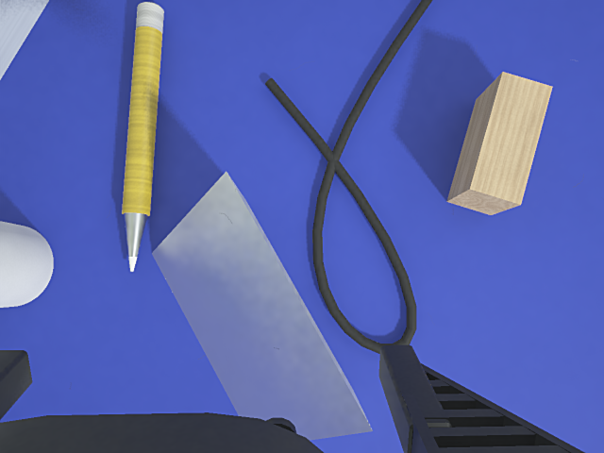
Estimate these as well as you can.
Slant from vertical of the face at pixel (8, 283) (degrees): 0
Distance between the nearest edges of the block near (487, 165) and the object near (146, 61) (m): 0.160
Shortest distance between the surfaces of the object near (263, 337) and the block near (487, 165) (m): 0.095
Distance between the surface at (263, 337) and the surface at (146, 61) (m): 0.159
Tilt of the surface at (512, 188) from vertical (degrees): 90
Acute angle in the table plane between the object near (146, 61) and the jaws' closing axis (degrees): 88
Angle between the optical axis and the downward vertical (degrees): 7
